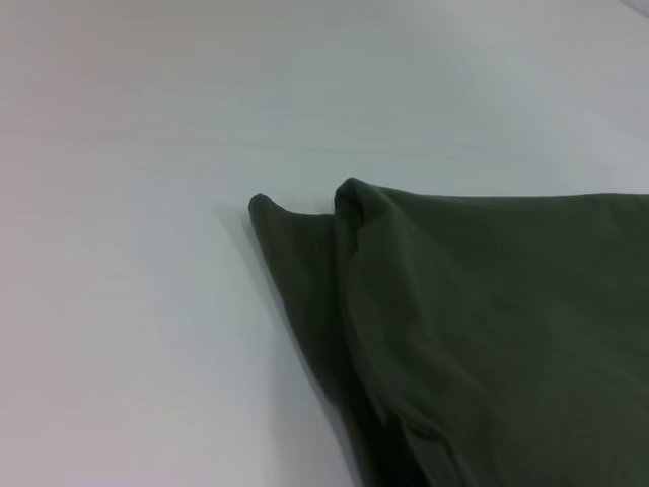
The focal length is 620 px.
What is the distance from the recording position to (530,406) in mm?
255

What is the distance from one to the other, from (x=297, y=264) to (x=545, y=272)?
15.1 centimetres

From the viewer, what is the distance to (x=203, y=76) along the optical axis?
43.0 cm

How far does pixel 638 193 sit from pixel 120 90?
1.261ft

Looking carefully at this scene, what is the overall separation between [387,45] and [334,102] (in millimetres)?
159

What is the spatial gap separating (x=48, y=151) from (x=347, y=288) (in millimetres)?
176

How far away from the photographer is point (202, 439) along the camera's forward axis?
221mm

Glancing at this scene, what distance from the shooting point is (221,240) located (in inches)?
11.94

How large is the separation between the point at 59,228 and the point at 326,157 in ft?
0.560

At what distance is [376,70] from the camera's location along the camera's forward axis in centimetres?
52.4

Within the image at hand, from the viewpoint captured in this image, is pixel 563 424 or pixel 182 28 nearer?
pixel 563 424

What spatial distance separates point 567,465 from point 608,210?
0.253 meters

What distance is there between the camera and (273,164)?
1.206 ft

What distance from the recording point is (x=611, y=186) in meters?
0.477

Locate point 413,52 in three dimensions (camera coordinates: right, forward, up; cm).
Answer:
(8.9, 58.2, 18.3)

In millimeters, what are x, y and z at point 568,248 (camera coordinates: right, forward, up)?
(155, 384, 0)

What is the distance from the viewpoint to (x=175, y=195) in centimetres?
32.1

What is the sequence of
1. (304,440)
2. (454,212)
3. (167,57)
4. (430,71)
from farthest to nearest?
(430,71) → (167,57) → (454,212) → (304,440)

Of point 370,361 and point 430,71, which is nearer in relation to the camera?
point 370,361

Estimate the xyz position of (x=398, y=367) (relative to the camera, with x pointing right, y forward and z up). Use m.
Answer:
(0.030, 0.234, -0.045)

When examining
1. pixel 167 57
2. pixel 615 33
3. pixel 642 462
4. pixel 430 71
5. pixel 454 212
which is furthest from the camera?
pixel 615 33

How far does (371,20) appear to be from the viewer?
619mm

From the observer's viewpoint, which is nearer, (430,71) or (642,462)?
(642,462)
